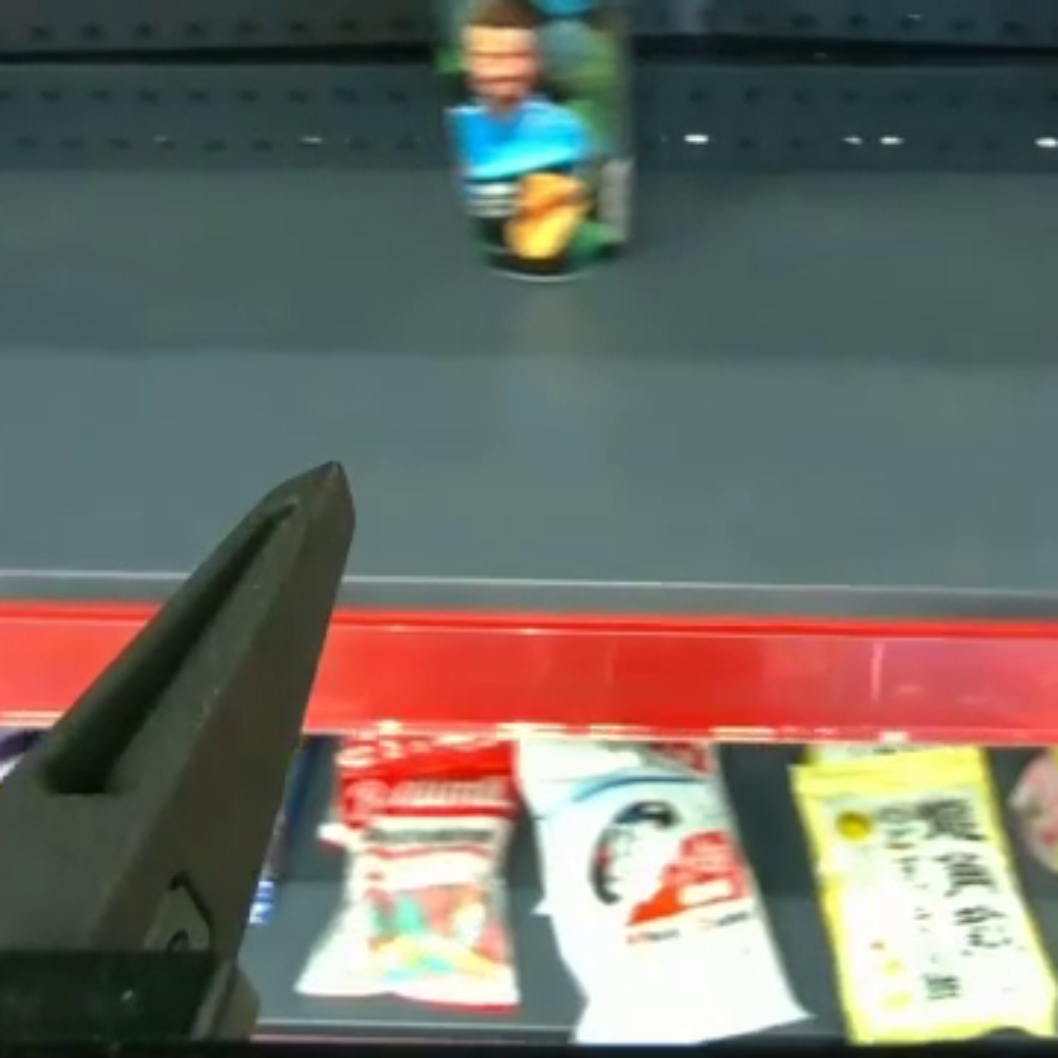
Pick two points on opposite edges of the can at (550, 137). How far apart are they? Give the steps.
Physical size: about 6.9 cm
Endpoints: (450, 140), (626, 136)
Size in pixels = sqrt((626 - 450)^2 + (140 - 136)^2) = 176 px
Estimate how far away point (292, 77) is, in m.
0.461
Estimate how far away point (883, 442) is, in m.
0.328
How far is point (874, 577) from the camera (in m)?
0.281
